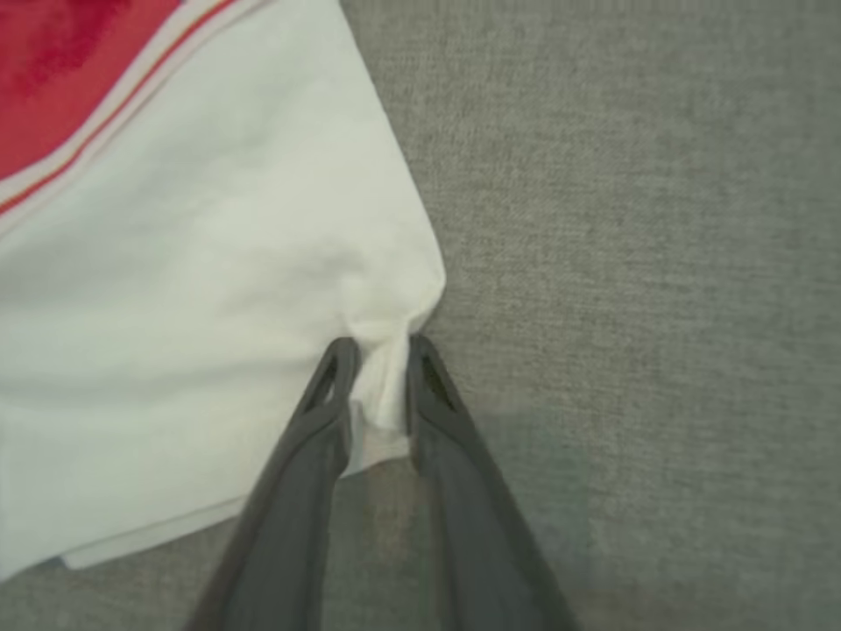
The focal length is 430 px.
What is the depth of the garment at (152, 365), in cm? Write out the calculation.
Real span ≈ 9.7 cm
Endpoints: (62, 139), (215, 521)
Span in pixels = √((215 - 62)² + (521 - 139)²) = 412 px
Distance = focal length × real span / span in pixels = 430 × 9.7 / 412 = 10.1 cm
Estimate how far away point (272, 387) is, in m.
0.095
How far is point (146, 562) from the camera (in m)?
0.096
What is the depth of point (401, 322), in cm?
9.4
